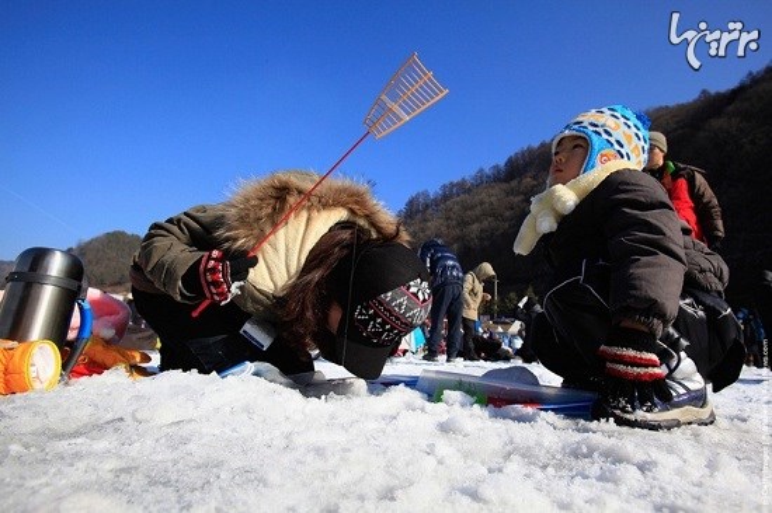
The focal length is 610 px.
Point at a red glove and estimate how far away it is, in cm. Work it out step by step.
Location: (218, 276)
Edges: (183, 286), (256, 262)
Apparent size = √((256 - 183)² + (286 - 262)²) = 77 px
Actual size ≈ 15.3 cm
Depth = focal length × actual size / apparent size = 610 × 15.3 / 77 = 121.2 cm
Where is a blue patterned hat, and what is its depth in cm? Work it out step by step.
Location: (611, 136)
Edges: (557, 133), (647, 139)
Apparent size = √((647 - 557)² + (139 - 133)²) = 90 px
Actual size ≈ 20.6 cm
Depth = focal length × actual size / apparent size = 610 × 20.6 / 90 = 139.6 cm
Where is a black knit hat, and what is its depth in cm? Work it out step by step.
Location: (378, 304)
Edges: (355, 374), (396, 243)
Apparent size = √((396 - 355)² + (374 - 243)²) = 137 px
Actual size ≈ 28.8 cm
Depth = focal length × actual size / apparent size = 610 × 28.8 / 137 = 128.2 cm
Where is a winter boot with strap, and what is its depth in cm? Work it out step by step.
Location: (680, 388)
Edges: (656, 429), (691, 359)
Apparent size = √((691 - 656)² + (429 - 359)²) = 78 px
Actual size ≈ 14.2 cm
Depth = focal length × actual size / apparent size = 610 × 14.2 / 78 = 111.1 cm
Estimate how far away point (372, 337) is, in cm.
129.0
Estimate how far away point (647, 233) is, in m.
1.103
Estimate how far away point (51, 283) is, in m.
1.312
